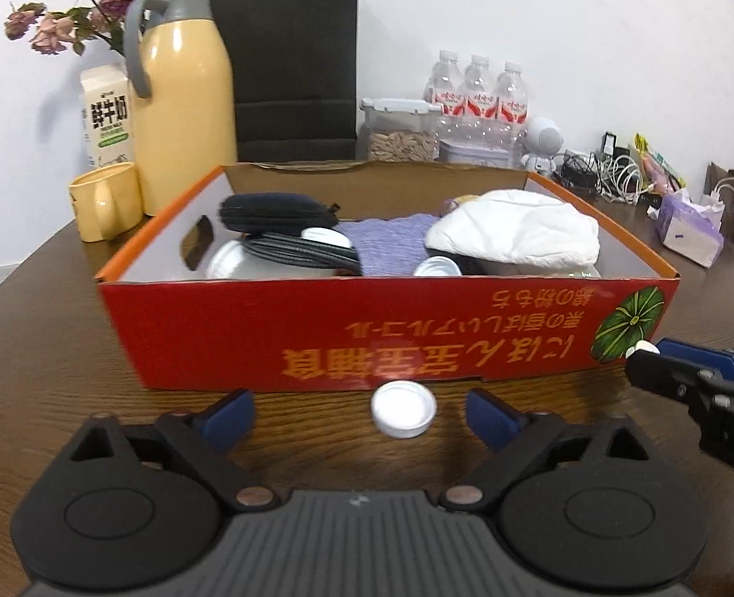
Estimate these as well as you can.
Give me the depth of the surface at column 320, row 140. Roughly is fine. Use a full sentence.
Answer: The estimated depth of the surface at column 320, row 140 from the camera is 49 centimeters.
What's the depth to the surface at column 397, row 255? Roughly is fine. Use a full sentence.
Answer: The distance between the lens and the surface at column 397, row 255 is 22 centimeters.
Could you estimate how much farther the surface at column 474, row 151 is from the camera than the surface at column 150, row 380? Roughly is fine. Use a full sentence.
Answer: Along the optical axis, the surface at column 474, row 151 is offset behind the surface at column 150, row 380 by 34 centimeters.
